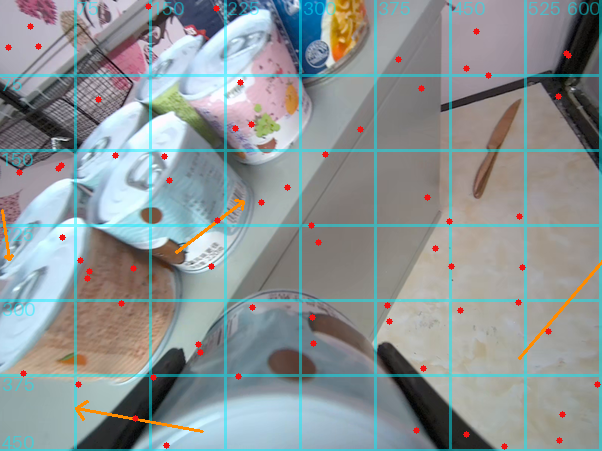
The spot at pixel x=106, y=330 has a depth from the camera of 12 cm.
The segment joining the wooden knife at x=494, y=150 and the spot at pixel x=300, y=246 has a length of 49 cm.
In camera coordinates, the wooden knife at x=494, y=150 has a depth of 48 cm.
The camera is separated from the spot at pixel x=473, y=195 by 46 cm.
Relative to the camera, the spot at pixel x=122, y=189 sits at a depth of 13 cm.
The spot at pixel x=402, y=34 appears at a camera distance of 19 cm.
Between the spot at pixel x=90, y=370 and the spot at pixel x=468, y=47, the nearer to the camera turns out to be the spot at pixel x=90, y=370.
